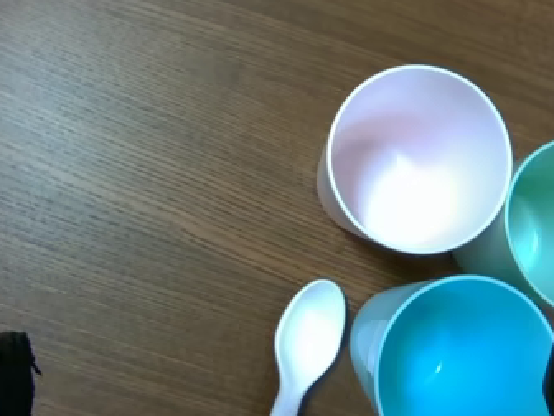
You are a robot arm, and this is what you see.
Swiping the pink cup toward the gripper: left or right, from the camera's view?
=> left
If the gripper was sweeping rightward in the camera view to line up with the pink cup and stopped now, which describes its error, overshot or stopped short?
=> stopped short
